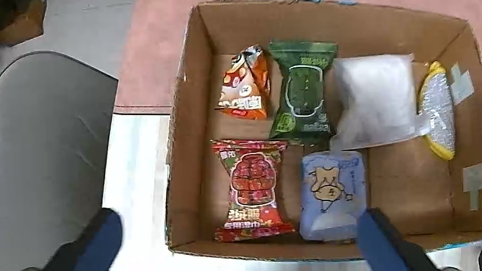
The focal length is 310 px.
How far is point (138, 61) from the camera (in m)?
0.418
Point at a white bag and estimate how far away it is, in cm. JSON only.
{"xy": [375, 99], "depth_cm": 31.0}
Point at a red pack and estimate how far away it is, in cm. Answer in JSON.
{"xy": [251, 187], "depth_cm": 30.8}
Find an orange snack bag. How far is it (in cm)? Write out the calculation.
Pixel: (245, 90)
Endpoints: (240, 117), (251, 46)
Span in pixels = sqrt((251 - 240)**2 + (117 - 46)**2) = 72 px
Actual span ~ 8.0 cm
Distance from the camera = focal length * actual span / span in pixels = 310 * 8.0 / 72 = 34.4 cm
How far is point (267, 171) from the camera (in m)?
0.317
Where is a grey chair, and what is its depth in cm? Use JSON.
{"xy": [44, 158], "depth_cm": 33.9}
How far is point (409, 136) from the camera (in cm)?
31.1
